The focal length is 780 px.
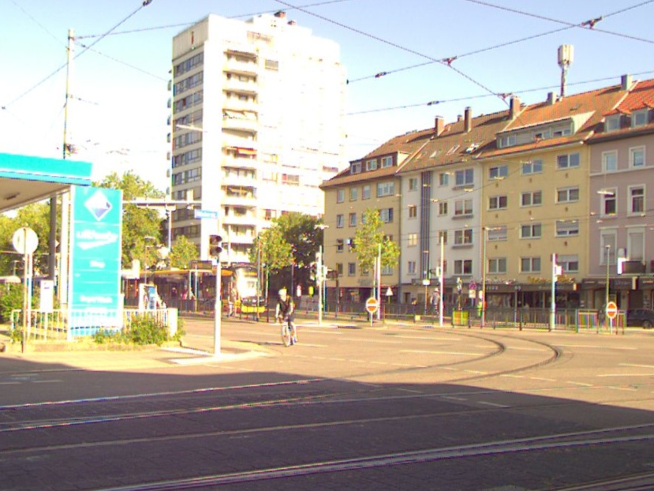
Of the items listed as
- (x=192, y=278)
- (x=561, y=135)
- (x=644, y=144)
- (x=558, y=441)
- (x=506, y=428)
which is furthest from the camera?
(x=561, y=135)

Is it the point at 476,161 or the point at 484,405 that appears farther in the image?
the point at 476,161

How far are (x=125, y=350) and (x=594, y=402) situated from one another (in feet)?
34.4

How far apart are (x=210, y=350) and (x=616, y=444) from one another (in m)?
12.0

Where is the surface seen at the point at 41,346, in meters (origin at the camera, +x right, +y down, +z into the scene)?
(-6.60, 2.23, 17.12)

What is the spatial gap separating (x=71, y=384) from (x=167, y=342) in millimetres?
8749

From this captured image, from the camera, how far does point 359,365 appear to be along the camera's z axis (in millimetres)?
14707

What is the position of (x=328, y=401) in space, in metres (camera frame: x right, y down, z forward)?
(0.00, 1.86, 9.66)

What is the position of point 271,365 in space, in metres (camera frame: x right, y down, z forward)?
(-1.08, 2.21, 14.87)

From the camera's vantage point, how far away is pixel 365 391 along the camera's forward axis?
35.8 feet

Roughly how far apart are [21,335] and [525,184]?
2395 inches

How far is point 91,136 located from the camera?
97.7ft

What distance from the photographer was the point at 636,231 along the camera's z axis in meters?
64.7

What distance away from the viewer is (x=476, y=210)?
76.2 metres

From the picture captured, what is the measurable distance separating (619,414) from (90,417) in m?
6.13

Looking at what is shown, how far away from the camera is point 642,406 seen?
10.3 meters

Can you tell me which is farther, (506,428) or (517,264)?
(517,264)

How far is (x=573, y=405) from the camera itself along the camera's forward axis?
10100mm

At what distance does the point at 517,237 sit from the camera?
72645 mm

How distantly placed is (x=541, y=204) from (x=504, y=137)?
7764 mm

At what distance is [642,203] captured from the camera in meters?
64.3

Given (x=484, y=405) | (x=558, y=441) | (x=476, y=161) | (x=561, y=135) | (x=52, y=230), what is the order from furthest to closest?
(x=476, y=161) → (x=561, y=135) → (x=52, y=230) → (x=484, y=405) → (x=558, y=441)
